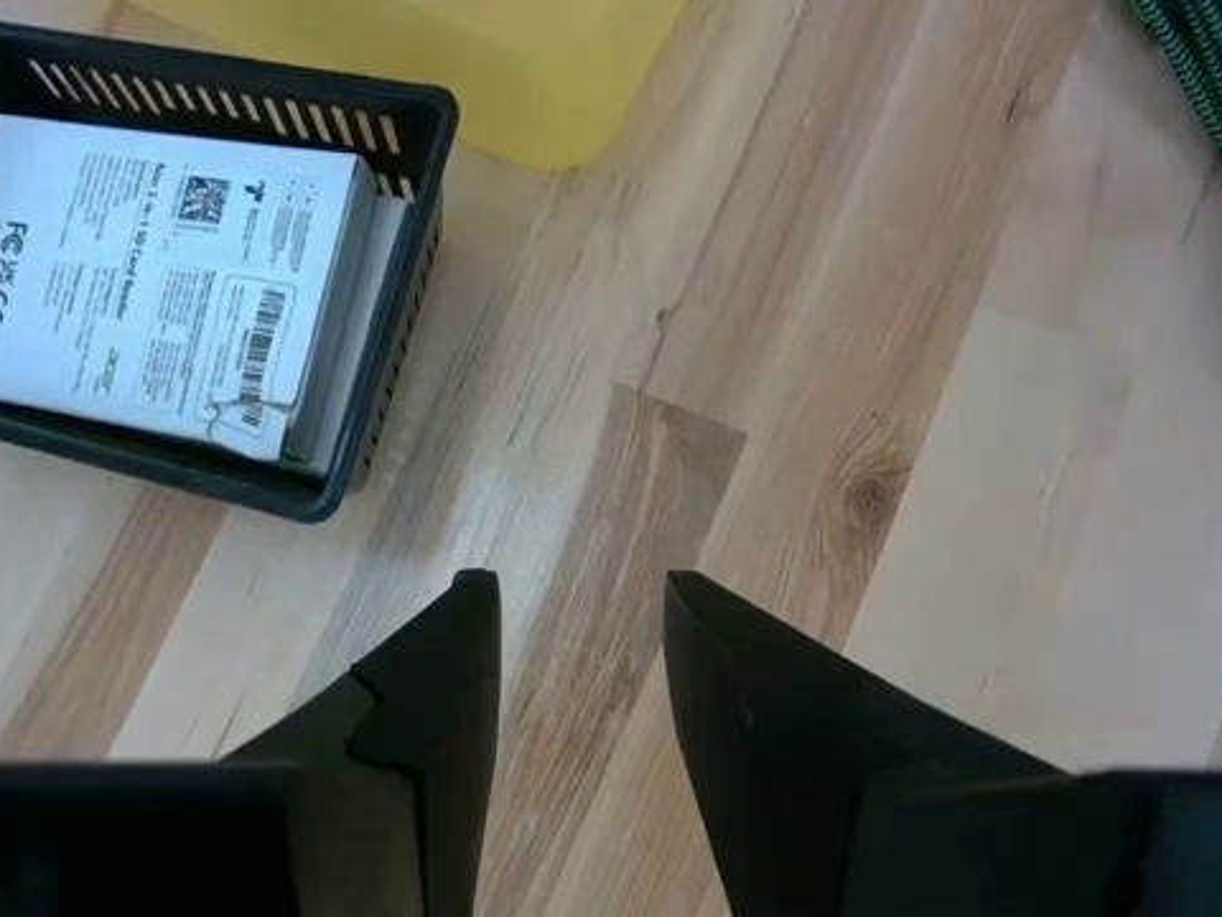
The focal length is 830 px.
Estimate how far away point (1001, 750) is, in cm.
6.1
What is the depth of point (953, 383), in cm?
22.7
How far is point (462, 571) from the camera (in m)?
0.23
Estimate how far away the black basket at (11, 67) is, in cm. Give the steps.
Real span ≈ 11.4 cm
Edges: (79, 458), (190, 50)
Span in pixels = sqrt((190 - 79)^2 + (458 - 50)^2) = 423 px
Depth = focal length * real span / span in pixels = 830 * 11.4 / 423 = 22.4 cm
